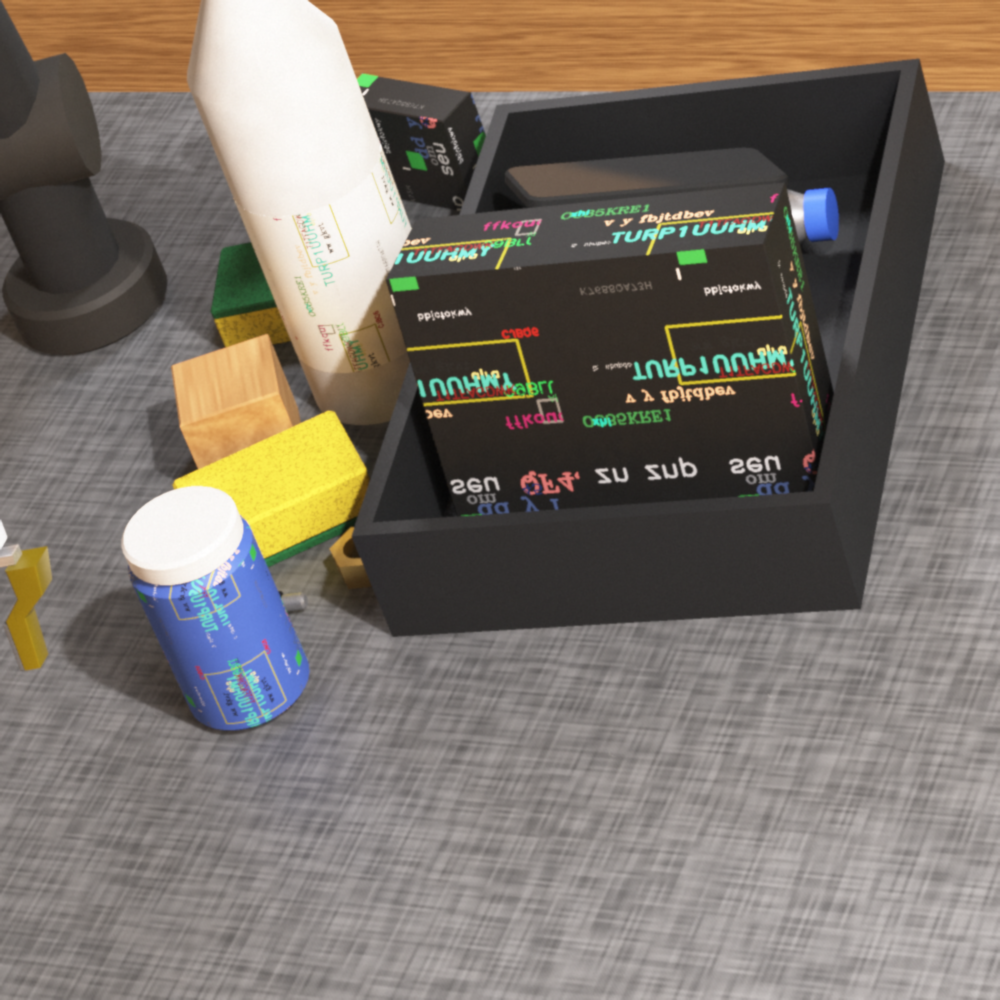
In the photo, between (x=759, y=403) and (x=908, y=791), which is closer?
(x=908, y=791)

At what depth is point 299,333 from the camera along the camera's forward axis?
6.856 ft

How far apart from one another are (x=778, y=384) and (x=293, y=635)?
0.290 metres

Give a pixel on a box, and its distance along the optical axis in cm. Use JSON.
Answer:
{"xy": [425, 138], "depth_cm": 222.4}

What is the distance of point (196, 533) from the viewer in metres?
1.883

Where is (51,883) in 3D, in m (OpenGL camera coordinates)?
(-0.234, -0.200, -1.900)

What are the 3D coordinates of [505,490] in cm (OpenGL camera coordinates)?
(0.3, 0.5, -198.7)

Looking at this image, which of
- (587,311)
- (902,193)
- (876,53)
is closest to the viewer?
(587,311)

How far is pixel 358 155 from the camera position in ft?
6.623

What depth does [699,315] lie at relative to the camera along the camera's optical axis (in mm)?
1892

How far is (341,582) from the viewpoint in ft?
6.622

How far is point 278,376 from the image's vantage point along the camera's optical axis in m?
2.094

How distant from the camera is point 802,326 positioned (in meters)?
1.919

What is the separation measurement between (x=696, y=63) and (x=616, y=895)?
6.345 feet

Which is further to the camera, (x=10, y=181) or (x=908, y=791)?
(x=10, y=181)

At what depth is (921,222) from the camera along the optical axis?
2.084 metres

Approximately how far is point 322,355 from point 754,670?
361mm

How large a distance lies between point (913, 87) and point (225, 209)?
18.90 inches
